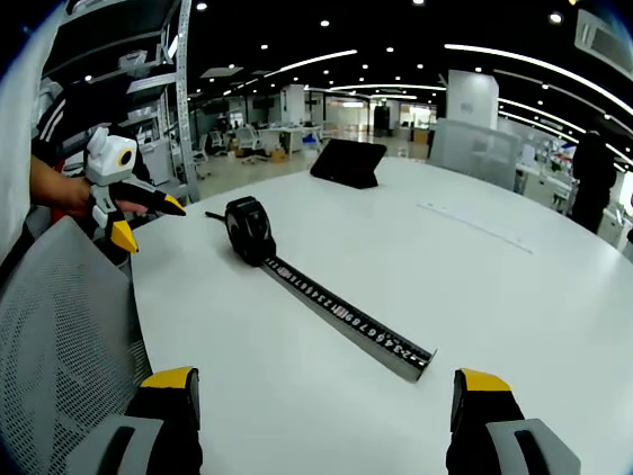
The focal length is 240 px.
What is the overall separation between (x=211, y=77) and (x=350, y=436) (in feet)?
19.611

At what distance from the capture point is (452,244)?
1.166ft

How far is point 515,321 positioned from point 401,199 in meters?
0.382

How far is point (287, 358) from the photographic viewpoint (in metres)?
0.193

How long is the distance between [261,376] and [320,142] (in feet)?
17.091

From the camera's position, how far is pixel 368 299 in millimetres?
256

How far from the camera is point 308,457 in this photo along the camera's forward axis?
11.3 centimetres

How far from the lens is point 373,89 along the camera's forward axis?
195.88 inches

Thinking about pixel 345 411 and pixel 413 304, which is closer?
pixel 345 411

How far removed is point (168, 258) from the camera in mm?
346

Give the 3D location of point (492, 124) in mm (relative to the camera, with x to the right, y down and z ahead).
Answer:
(3500, -2379, 3449)

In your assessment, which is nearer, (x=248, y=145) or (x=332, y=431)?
(x=332, y=431)

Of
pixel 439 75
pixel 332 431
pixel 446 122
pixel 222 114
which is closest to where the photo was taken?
pixel 332 431

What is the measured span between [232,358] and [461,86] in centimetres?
567.1

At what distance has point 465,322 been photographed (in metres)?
0.214

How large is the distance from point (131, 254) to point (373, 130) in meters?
5.618

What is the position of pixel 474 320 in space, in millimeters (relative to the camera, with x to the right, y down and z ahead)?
(178, 91, 214)

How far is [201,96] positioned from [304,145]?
9.700ft

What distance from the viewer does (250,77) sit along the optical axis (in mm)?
4606

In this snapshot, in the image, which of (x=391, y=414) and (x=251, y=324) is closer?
(x=391, y=414)

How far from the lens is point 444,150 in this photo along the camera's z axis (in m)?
1.040

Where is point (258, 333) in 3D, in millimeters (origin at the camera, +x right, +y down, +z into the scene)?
(-58, 94, 218)

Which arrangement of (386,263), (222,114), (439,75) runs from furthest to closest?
(222,114) > (439,75) > (386,263)
